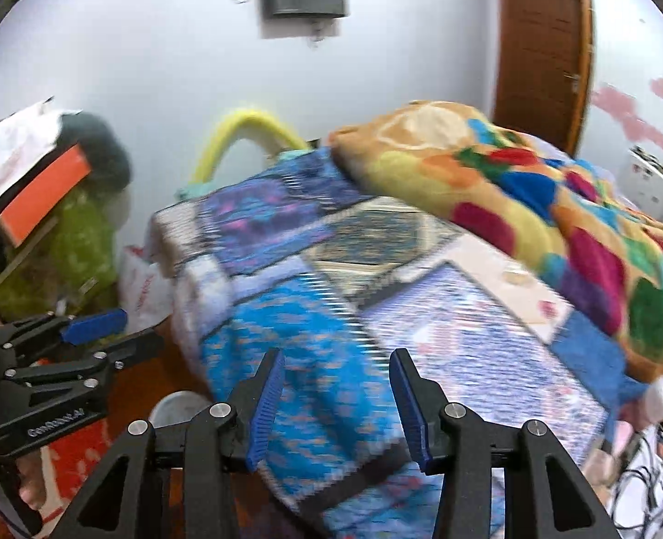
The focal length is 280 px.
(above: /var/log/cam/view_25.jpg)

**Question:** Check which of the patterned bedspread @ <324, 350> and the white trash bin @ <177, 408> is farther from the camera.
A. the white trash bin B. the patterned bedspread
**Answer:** A.

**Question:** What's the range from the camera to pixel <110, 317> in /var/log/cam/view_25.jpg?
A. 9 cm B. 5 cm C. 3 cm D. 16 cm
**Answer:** D.

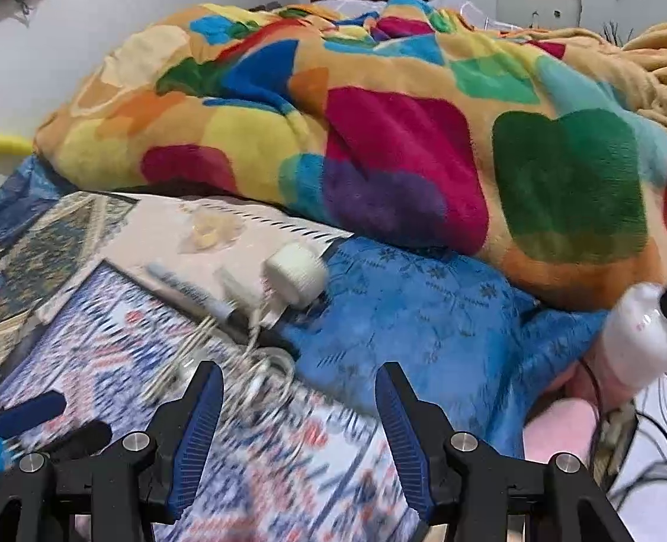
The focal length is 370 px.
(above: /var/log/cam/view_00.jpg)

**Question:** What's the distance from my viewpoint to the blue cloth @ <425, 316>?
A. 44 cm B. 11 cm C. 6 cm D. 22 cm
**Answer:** D.

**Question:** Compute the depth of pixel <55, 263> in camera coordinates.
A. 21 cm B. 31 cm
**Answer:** B.

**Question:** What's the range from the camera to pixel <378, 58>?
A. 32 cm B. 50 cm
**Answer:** A.

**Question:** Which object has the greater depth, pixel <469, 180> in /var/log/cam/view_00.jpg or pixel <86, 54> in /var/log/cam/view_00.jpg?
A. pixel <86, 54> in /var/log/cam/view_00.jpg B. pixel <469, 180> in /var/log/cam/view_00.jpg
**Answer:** A.

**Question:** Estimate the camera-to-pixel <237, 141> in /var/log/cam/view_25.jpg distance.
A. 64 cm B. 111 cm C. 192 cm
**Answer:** B.

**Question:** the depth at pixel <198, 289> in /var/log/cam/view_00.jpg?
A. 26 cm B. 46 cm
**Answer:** A.

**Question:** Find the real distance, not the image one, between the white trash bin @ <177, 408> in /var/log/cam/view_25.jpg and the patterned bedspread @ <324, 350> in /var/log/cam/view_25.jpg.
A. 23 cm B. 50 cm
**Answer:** B.

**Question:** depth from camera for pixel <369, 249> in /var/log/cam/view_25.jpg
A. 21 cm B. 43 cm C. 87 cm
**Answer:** B.

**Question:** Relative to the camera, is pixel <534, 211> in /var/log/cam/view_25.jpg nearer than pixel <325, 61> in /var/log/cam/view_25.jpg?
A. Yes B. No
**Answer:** A.

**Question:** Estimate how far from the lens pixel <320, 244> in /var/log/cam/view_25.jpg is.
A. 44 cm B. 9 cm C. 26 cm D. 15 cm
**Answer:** A.

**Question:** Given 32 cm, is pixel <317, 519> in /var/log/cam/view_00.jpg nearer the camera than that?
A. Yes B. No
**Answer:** A.

